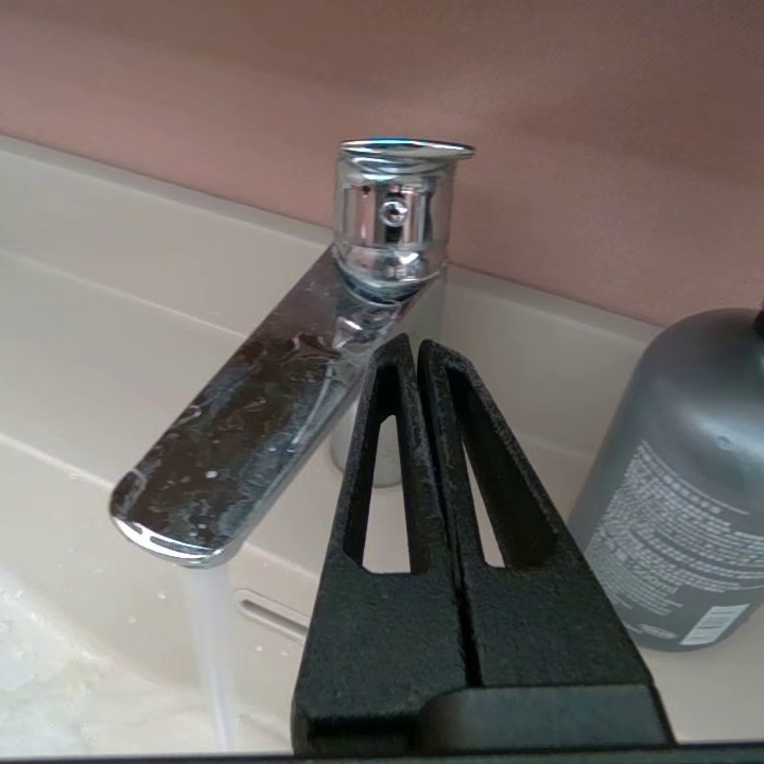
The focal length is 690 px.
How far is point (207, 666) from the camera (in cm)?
33.6
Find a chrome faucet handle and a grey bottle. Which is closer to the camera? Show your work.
Chrome faucet handle: pixel (395, 171), depth ≈ 23.1 cm
Grey bottle: pixel (744, 459), depth ≈ 19.0 cm
Depths: 19.0 < 23.1
Answer: grey bottle
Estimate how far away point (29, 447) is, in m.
0.339
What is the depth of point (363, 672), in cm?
7.0
